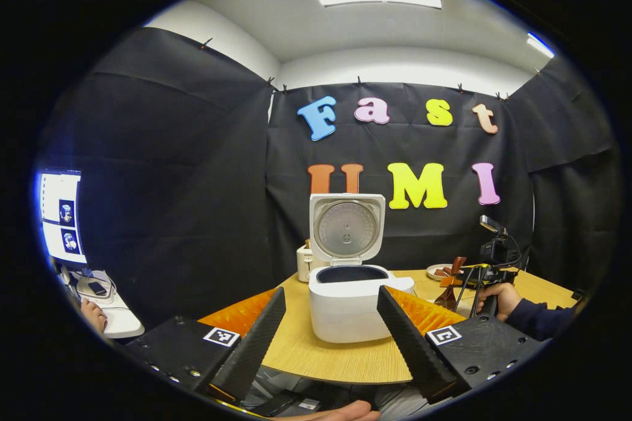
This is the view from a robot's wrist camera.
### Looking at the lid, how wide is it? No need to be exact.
22 centimeters.

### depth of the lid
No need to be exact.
55 centimeters.

